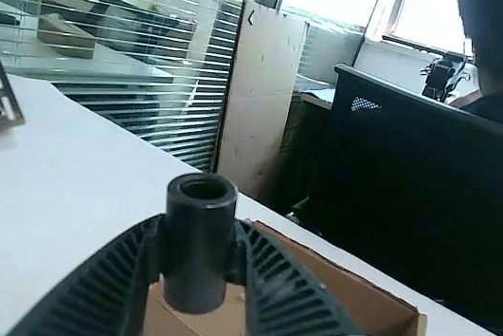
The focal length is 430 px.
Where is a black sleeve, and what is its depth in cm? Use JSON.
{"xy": [200, 250], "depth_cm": 11.9}
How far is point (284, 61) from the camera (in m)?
1.448
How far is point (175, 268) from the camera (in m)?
0.124
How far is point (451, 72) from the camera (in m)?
1.183
